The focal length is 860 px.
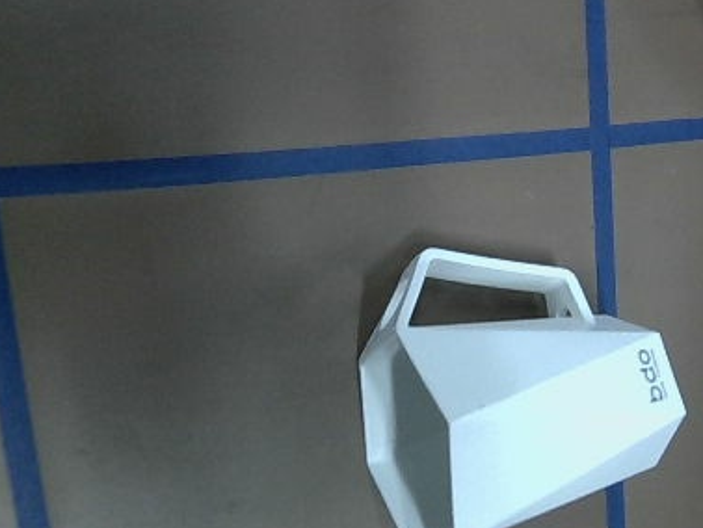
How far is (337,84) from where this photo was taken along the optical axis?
0.327m

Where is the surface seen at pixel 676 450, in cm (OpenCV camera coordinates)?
(15.4, 8.9, 39.2)

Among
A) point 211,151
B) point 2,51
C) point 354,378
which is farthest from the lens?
point 354,378

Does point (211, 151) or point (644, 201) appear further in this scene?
point (644, 201)

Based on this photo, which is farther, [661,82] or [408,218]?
[661,82]

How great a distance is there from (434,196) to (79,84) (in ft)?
0.437

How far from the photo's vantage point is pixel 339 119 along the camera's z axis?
1.077 ft

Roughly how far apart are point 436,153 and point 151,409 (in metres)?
0.145

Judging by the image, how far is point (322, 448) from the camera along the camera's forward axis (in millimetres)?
337

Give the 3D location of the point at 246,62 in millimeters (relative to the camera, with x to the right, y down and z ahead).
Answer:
(-37, -71, 316)

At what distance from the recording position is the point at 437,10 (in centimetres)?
33.6

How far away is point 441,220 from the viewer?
1.129 ft

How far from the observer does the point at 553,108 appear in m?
0.355

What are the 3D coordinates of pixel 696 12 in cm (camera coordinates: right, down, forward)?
(15.1, -11.1, 37.1)

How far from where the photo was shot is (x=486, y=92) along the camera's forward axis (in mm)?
345

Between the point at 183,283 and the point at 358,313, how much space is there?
0.067 m

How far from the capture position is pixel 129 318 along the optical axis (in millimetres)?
312

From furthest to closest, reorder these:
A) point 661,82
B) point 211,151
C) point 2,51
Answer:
point 661,82 > point 211,151 > point 2,51

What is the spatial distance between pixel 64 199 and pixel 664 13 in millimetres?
255

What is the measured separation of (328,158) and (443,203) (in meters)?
0.050

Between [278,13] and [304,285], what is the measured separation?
9.8 centimetres

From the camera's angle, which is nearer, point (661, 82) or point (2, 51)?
point (2, 51)

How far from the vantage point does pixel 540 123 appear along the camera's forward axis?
13.92 inches
